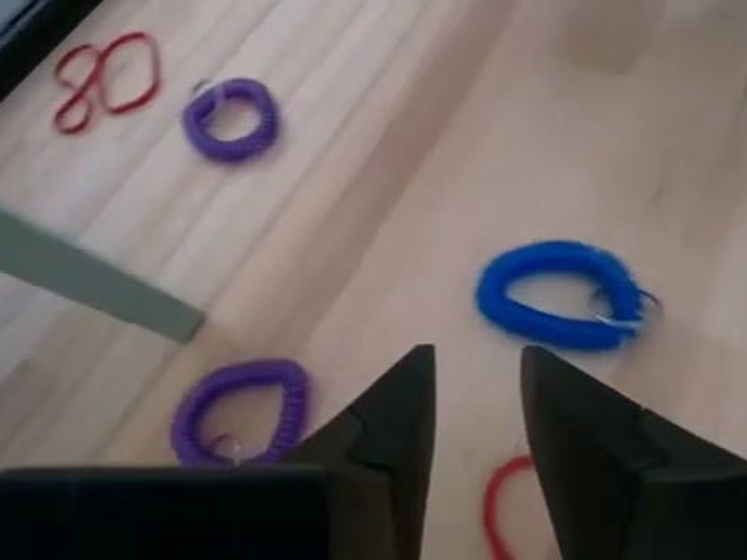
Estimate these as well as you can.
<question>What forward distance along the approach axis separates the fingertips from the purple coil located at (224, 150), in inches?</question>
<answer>6.1</answer>
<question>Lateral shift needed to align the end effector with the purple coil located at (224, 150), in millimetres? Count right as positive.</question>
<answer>-113</answer>
